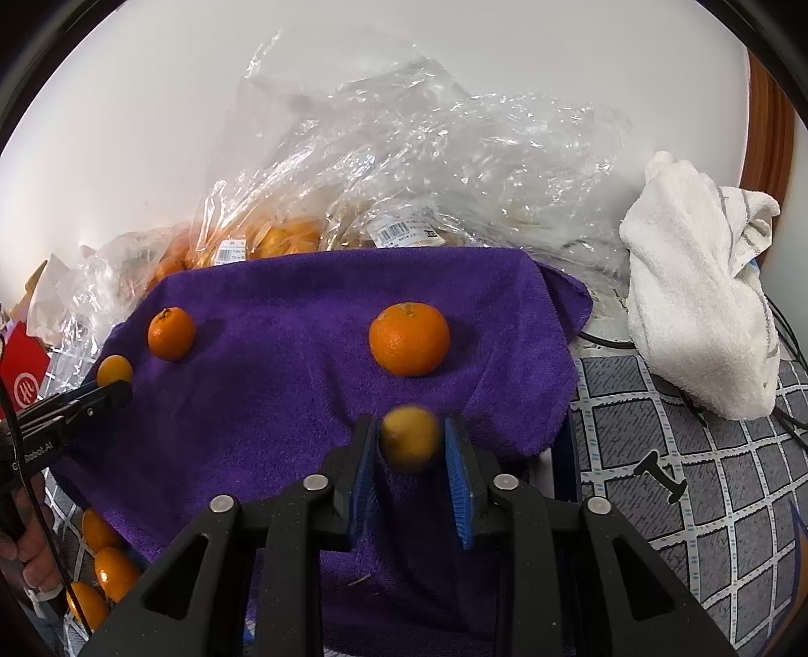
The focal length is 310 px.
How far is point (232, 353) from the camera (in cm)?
19.2
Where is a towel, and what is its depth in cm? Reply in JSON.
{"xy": [283, 384], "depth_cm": 16.8}
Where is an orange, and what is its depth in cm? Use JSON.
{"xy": [409, 345], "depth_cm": 14.8}
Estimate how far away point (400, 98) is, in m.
0.220
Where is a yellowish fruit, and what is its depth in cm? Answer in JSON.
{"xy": [409, 438], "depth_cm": 10.7}
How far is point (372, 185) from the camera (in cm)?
25.0
